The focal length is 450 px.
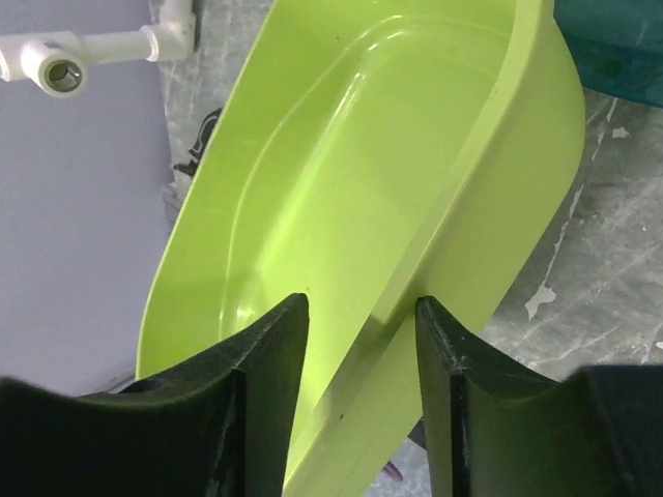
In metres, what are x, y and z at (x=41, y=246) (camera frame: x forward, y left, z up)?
(0.587, 0.352, 0.002)

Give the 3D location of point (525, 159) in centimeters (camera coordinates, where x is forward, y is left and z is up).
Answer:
(14.2, -6.4, 2.9)

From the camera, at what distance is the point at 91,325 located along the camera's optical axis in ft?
2.267

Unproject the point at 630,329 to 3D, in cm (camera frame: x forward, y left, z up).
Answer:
(28.2, -20.2, -5.5)

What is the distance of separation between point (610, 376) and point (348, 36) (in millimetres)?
307

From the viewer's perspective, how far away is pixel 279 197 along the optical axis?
0.325 meters

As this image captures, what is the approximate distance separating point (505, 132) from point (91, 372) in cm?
76.4

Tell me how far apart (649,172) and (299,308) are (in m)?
0.229

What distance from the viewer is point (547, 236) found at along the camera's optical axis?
29.9cm

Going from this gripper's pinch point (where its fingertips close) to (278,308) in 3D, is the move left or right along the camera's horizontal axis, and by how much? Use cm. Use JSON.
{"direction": "left", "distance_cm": 2.5}

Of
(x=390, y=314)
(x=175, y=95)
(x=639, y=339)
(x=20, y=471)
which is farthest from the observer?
(x=175, y=95)

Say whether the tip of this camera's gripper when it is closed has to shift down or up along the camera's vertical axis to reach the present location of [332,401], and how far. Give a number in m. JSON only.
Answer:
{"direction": "down", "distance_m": 0.032}

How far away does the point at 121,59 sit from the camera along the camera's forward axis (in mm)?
450

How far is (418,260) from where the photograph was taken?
0.136 m

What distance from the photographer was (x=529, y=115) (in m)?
0.132

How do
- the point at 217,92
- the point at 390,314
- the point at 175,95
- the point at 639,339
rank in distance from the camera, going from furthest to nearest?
the point at 175,95, the point at 217,92, the point at 639,339, the point at 390,314

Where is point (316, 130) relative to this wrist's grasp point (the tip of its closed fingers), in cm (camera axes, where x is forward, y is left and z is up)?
(16.5, 2.0, 9.9)

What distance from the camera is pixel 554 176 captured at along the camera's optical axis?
15.8 centimetres

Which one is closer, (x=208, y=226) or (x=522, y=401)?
(x=522, y=401)

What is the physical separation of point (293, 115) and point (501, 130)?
20.7cm

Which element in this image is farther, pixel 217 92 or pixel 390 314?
pixel 217 92

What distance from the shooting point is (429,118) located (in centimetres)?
24.3

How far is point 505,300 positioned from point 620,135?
0.490ft

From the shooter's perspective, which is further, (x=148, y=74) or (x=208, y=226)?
(x=148, y=74)

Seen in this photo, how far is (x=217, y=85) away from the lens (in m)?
0.497

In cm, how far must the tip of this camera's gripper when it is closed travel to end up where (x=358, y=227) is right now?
12.6

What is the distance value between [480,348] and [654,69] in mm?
225
